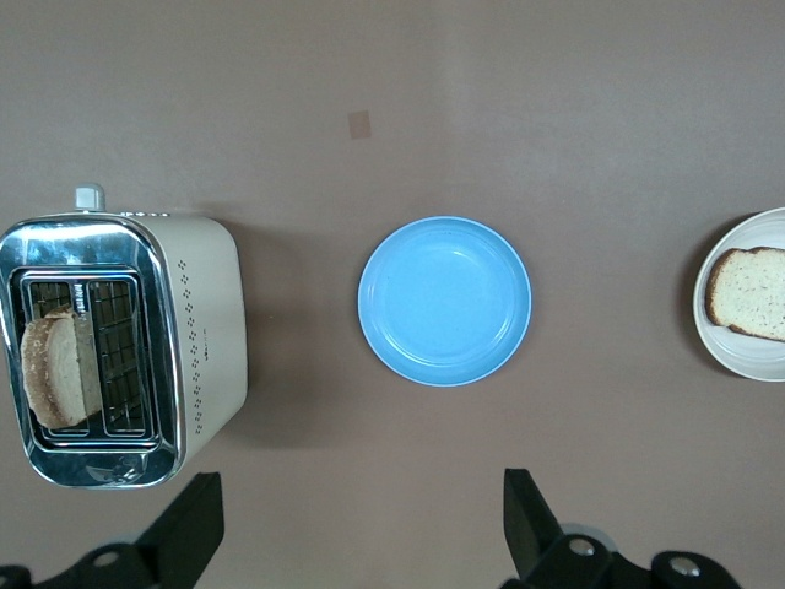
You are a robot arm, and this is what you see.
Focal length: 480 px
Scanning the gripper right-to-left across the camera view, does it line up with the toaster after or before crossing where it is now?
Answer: after
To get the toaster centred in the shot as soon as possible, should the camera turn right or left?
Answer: left
